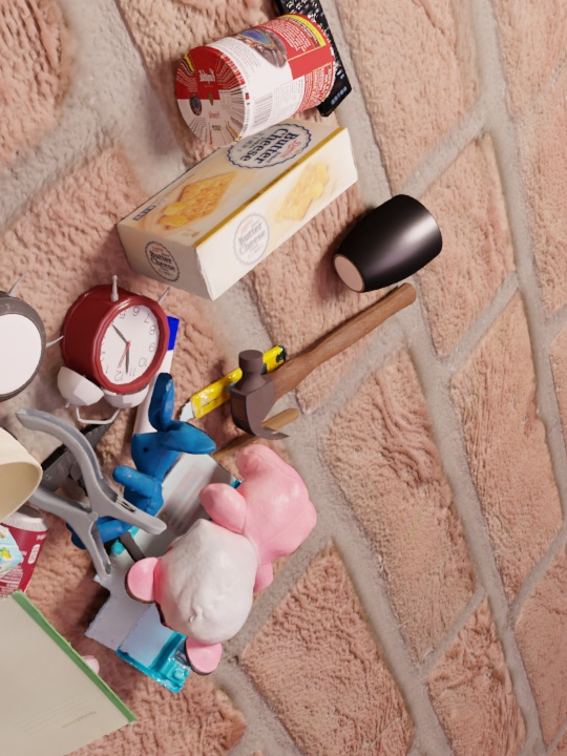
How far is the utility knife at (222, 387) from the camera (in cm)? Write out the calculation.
Opposite edges: (178, 418), (285, 350)
Actual size across the line of sight ≈ 13.5 cm
Apparent size = √((285 − 178)² + (418 − 350)²) = 127 px
Focal length ≈ 960 px
Depth = focal length × actual size / apparent size = 960 × 13.5 / 127 = 102.0 cm
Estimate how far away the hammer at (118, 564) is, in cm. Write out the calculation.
Opposite edges: (19, 413), (113, 650)
Actual size across the line of sight ≈ 25.5 cm
Apparent size = √((113 − 19)² + (650 − 413)²) = 255 px
Depth = focal length × actual size / apparent size = 960 × 25.5 / 255 = 96.0 cm
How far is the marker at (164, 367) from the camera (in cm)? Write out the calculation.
Opposite edges: (173, 317), (142, 433)
Actual size across the line of sight ≈ 11.7 cm
Apparent size = √((173 − 142)² + (433 − 317)²) = 120 px
Depth = focal length × actual size / apparent size = 960 × 11.7 / 120 = 93.6 cm
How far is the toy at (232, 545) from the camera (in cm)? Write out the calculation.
Opposite edges: (300, 477), (162, 625)
Actual size across the line of sight ≈ 20.3 cm
Apparent size = √((300 − 162)² + (625 − 477)²) = 202 px
Depth = focal length × actual size / apparent size = 960 × 20.3 / 202 = 96.5 cm
